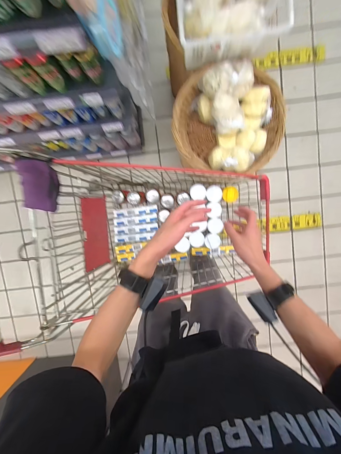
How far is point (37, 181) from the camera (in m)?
0.535
